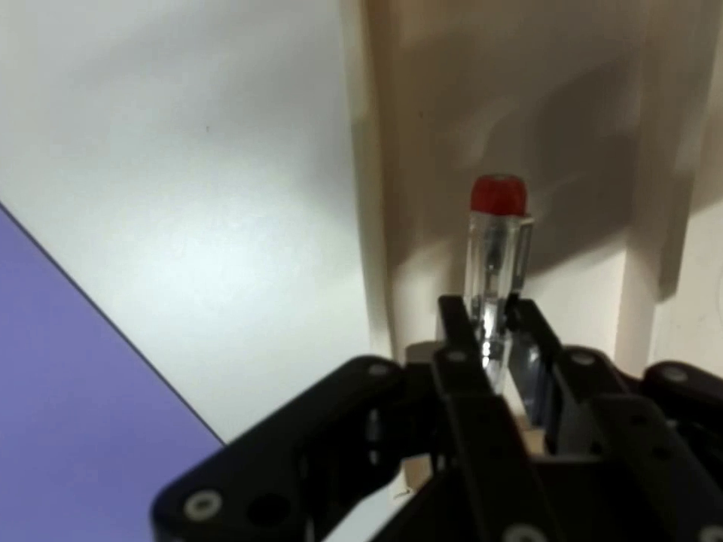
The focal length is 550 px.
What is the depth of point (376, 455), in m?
0.12
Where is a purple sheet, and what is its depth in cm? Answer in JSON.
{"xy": [53, 433], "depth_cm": 21.0}
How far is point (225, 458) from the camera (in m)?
0.09
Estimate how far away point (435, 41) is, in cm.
15.5
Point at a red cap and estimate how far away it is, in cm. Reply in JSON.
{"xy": [498, 193], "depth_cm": 15.0}
